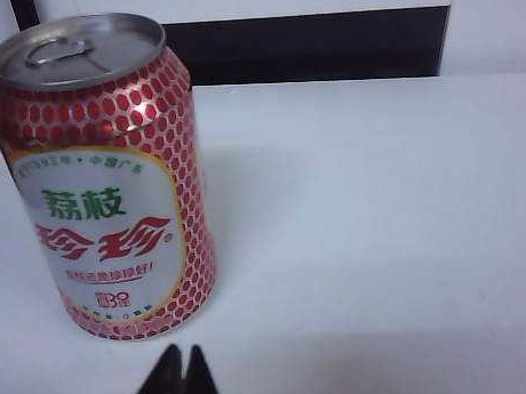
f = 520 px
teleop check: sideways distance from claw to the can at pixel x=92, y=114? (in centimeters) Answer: Left: 3.1 centimeters.
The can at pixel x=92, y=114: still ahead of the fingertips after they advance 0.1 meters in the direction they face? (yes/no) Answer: No.
